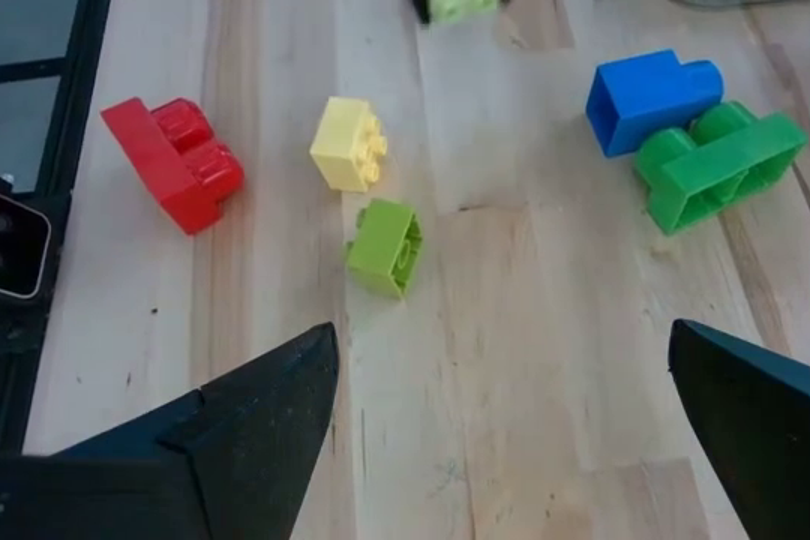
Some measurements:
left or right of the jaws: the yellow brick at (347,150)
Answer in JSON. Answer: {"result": "left"}
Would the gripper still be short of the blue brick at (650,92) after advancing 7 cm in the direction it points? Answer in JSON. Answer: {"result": true}
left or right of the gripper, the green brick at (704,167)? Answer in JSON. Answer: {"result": "right"}
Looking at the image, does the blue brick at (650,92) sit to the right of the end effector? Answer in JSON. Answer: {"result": true}
